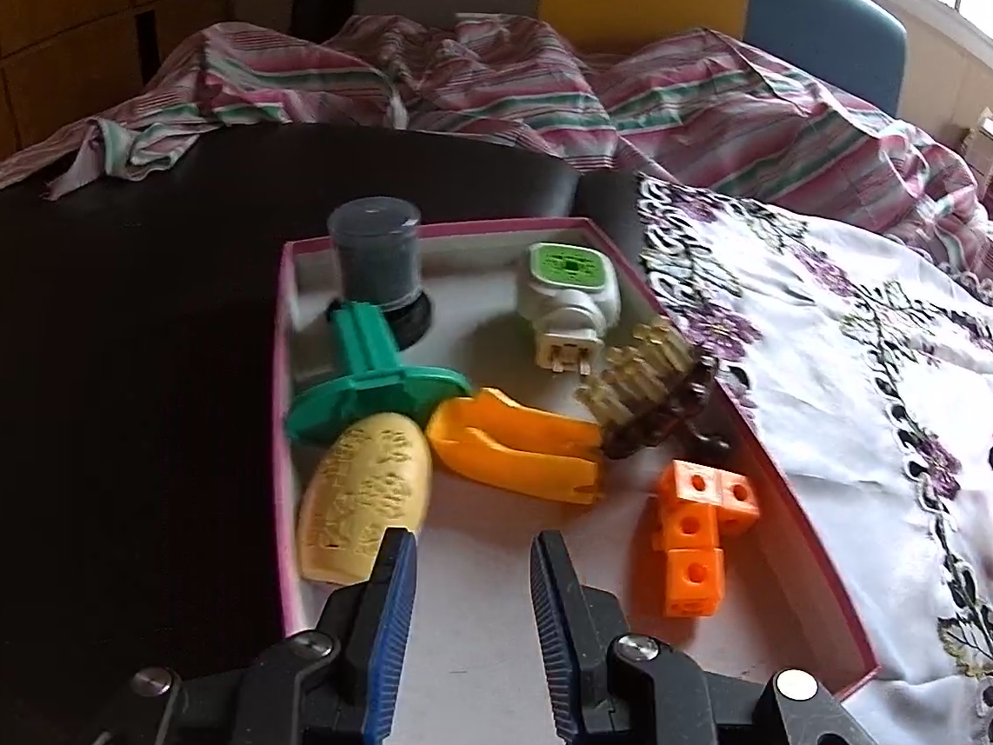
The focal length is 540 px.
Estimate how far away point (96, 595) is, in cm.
17.4
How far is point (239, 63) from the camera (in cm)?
57.7
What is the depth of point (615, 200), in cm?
42.8
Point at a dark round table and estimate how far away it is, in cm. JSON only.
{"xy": [39, 335], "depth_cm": 27.7}
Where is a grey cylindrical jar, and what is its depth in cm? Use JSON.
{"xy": [376, 255], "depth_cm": 23.9}
